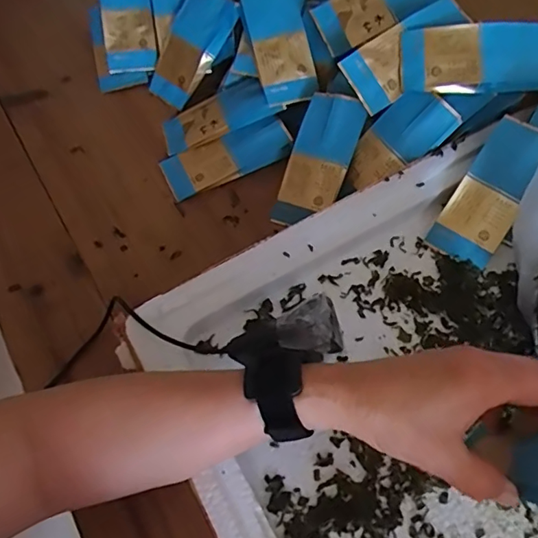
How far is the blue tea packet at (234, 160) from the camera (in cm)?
51.0
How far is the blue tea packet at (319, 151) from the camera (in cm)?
47.8
